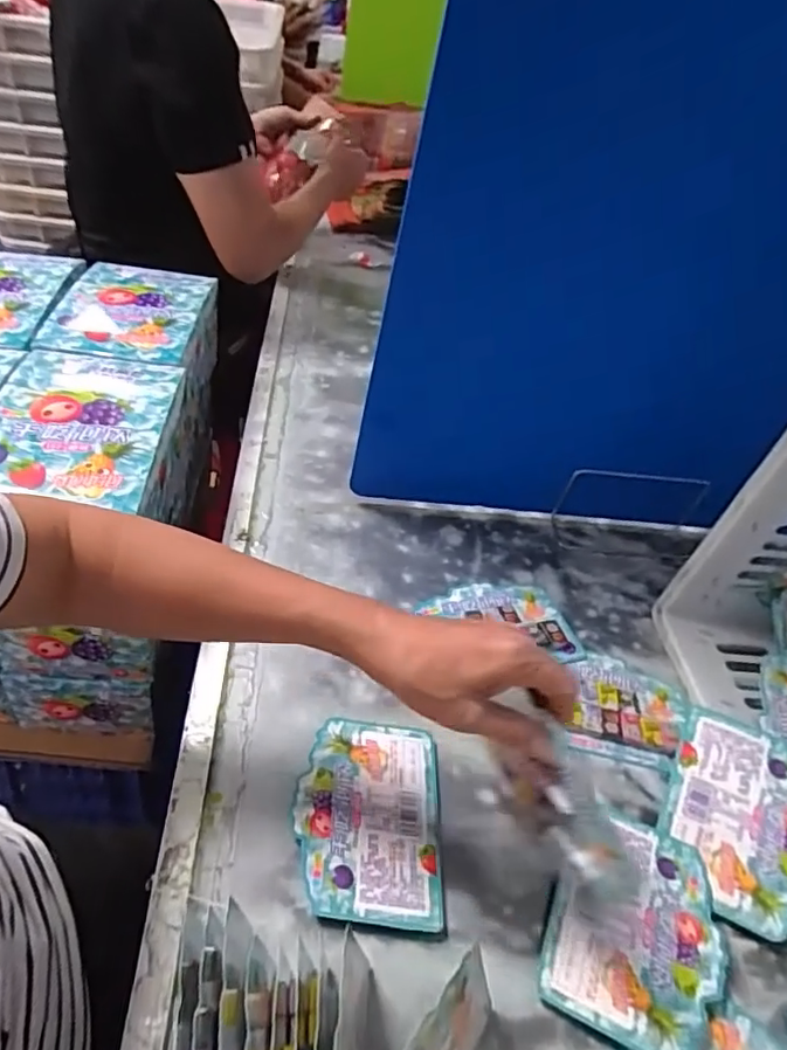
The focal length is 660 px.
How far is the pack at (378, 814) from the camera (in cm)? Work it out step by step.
Endpoints: (361, 721), (371, 926)
Real size ≈ 15.1 cm
Size in pixels = √((371 − 361)² + (926 − 721)²) = 205 px
Distance from the camera = focal length × real size ÷ size in pixels = 660 × 15.1 ÷ 205 = 48.6 cm
